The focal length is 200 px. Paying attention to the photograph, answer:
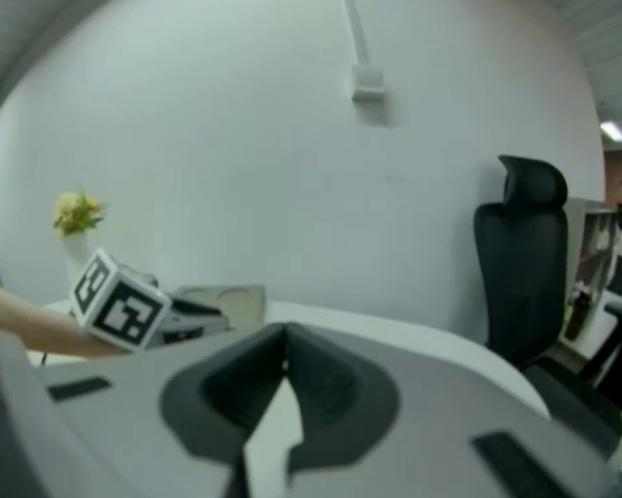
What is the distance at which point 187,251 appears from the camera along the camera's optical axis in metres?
0.522

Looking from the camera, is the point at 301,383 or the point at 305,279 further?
the point at 305,279

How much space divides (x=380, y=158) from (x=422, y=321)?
1.732 feet

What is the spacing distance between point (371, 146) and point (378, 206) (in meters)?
0.161

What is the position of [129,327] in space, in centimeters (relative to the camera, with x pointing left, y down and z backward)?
(16.3, 7.8, -13.4)

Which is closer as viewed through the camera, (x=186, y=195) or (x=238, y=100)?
(x=238, y=100)

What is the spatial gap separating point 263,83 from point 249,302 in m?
0.568

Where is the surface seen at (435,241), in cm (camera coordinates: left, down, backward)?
(-36.9, -1.7, -54.9)

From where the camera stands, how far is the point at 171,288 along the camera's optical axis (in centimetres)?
54.9

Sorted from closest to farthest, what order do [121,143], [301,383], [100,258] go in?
1. [301,383]
2. [100,258]
3. [121,143]

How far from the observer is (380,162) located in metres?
0.488

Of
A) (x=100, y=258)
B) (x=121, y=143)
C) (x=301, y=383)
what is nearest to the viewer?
(x=301, y=383)

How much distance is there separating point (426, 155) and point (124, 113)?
967mm

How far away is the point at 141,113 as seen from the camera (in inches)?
15.92

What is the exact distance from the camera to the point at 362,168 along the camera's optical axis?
0.490 meters

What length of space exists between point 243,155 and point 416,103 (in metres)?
0.508

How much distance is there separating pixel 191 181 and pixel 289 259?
14.03 inches

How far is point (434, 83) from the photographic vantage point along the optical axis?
434 mm

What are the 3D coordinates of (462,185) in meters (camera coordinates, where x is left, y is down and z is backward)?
(-0.458, -0.176, -0.512)

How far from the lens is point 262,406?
88 mm

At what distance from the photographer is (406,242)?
0.545 meters

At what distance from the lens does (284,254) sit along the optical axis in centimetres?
53.6

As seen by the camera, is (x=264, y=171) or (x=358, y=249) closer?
(x=264, y=171)
